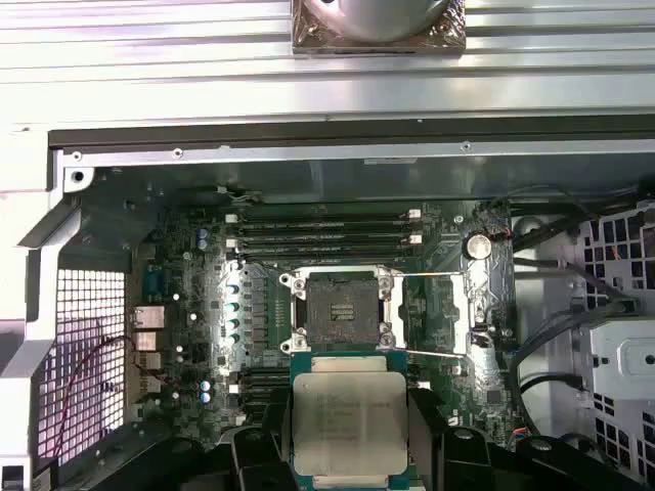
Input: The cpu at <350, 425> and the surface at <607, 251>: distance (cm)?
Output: 27.2 cm
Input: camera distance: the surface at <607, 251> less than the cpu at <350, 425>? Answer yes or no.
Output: No
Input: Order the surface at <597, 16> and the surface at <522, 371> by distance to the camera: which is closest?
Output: The surface at <597, 16>
